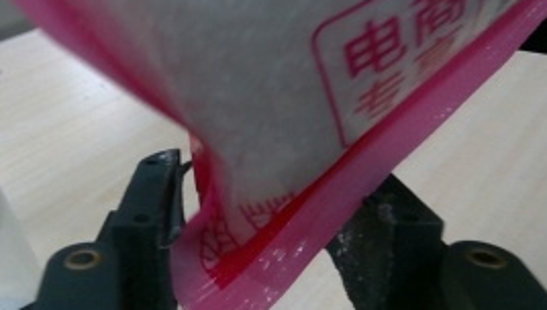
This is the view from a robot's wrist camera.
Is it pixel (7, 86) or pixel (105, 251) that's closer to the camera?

pixel (105, 251)

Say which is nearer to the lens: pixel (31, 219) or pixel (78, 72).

pixel (31, 219)

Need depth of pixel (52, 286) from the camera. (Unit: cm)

6.0cm

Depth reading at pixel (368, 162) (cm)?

7.9cm

